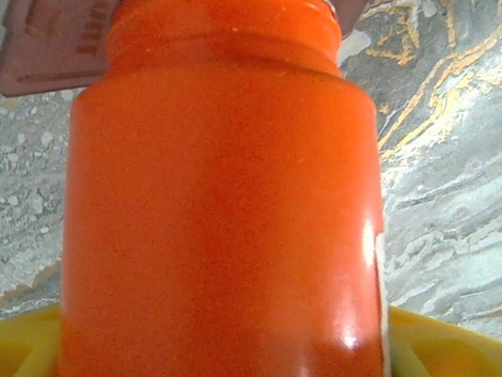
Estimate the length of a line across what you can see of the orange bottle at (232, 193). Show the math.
Actual span: about 4.9 cm
Edges: (67, 193), (379, 193)
Apparent span = 379 - 67 = 312 px
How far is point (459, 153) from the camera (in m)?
0.124
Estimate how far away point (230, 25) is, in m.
0.062
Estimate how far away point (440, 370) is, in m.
0.067
